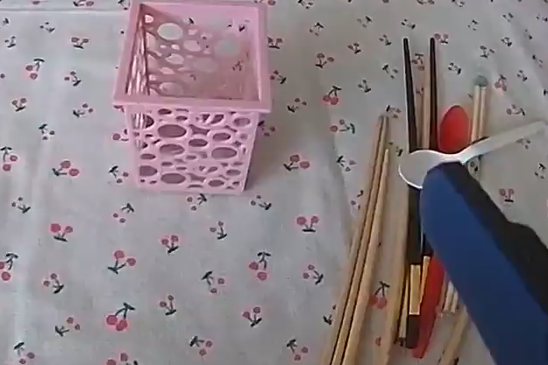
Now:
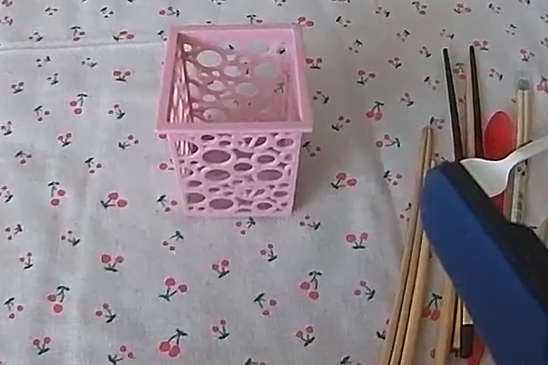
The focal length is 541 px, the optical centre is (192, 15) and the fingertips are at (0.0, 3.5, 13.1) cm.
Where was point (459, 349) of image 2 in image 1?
[405, 339]
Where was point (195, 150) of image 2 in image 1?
[150, 124]
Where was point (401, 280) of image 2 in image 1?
[350, 266]
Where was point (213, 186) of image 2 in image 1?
[166, 160]
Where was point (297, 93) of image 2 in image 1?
[257, 72]
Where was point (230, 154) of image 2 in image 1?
[185, 129]
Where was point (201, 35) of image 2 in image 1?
[163, 7]
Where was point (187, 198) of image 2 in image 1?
[139, 170]
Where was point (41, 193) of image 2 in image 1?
out of view
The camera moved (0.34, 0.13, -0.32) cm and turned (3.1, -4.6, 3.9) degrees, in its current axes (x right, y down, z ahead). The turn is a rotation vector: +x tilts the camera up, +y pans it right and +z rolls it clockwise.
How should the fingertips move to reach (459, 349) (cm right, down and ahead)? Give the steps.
Same point in image 1: (405, 339)
Lens distortion: too large to triangulate
Estimated depth ≈ 23.1 cm
Right of the camera ≈ 14.9 cm
Down from the camera ≈ 18.7 cm
From the fingertips = (right, down, depth) − fingertips = (14.9, 18.7, 23.1) − (0.0, 3.5, 13.1) = (14.9, 15.2, 10.0) cm
If I closed now, would that point be between the fingertips? no
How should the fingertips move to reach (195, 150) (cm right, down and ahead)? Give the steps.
Same point in image 1: (150, 124)
Lens distortion: small
With the camera's turn undone = (150, 124) rotated by (-3.1, 4.6, -3.9) degrees = (202, 156)
Parallax in x = 202 − 195 = 7 px, too small to triangulate
Estimated depth ≈ 27.9 cm
Right of the camera ≈ 0.1 cm
Down from the camera ≈ 7.2 cm
From the fingertips = (right, down, depth) − fingertips = (0.1, 7.2, 27.9) − (0.0, 3.5, 13.1) = (0.1, 3.7, 14.8) cm
If I closed now, would that point be between the fingertips? no
